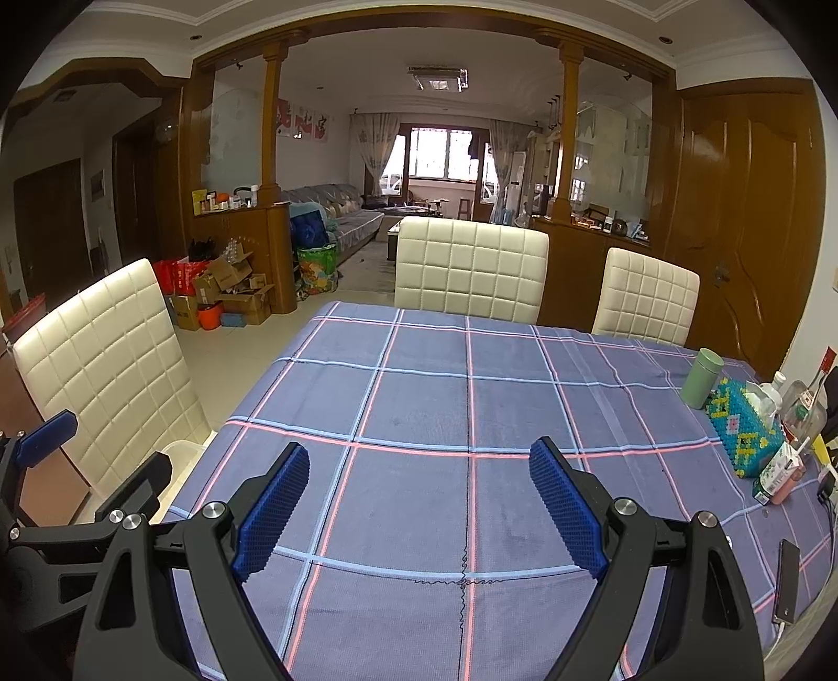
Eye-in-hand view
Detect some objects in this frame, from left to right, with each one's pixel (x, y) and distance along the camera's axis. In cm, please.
1. red bag: [163, 269], 192.9 cm
2. cardboard box: [186, 307], 202.0 cm
3. red bag: [186, 272], 191.0 cm
4. cardboard box: [207, 289], 201.4 cm
5. orange bucket: [209, 318], 209.8 cm
6. cardboard box: [227, 275], 200.4 cm
7. cardboard box: [254, 306], 215.1 cm
8. cardboard box: [256, 281], 215.5 cm
9. gray sofa: [354, 230], 359.3 cm
10. gray curtain: [375, 135], 473.1 cm
11. cream leather chair: [494, 271], 79.9 cm
12. gray curtain: [507, 138], 459.0 cm
13. cream leather chair: [642, 297], 79.5 cm

